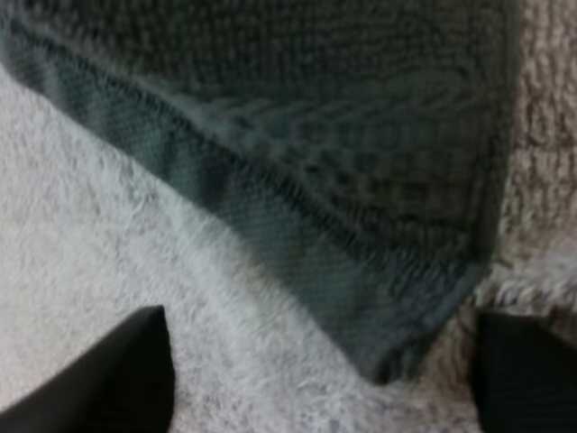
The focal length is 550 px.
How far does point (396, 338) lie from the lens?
0.392 feet

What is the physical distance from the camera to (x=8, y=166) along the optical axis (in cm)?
20.6

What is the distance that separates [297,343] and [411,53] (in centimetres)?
8.2

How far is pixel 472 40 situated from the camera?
101 millimetres

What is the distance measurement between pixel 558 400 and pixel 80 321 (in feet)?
0.573

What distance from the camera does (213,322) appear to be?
0.548 ft

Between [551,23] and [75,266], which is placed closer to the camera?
[551,23]

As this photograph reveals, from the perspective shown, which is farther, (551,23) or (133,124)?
(133,124)

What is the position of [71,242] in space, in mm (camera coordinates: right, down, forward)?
(-80, 6, 198)

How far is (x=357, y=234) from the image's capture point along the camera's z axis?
0.118m

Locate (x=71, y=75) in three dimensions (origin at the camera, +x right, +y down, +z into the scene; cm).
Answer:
(-6.2, -4.1, 15.3)

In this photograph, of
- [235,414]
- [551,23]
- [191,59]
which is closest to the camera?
[551,23]

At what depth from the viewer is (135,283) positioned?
7.25 inches

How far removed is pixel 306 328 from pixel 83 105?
0.088 m

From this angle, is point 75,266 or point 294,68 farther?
point 75,266

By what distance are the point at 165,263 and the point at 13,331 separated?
11.3 cm

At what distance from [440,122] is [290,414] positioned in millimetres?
96

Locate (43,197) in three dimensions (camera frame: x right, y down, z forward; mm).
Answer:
(-91, -10, 200)

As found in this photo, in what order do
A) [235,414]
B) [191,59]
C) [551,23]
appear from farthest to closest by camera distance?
[235,414], [191,59], [551,23]

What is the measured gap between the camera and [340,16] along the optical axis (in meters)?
0.107

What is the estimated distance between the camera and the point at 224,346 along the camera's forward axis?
16.7cm

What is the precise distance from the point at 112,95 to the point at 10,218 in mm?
97

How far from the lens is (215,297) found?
0.163 m
